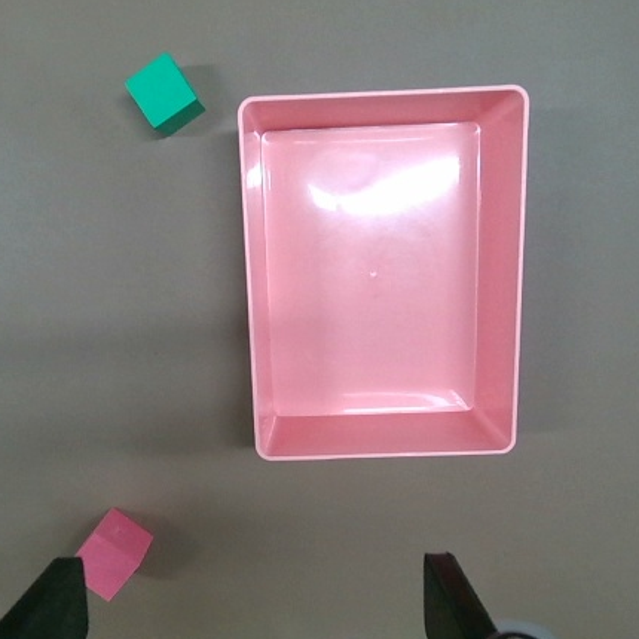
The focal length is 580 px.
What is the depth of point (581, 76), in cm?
55.1
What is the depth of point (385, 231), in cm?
58.9
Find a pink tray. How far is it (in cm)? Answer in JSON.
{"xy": [384, 198], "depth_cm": 58.2}
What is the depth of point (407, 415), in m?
0.620
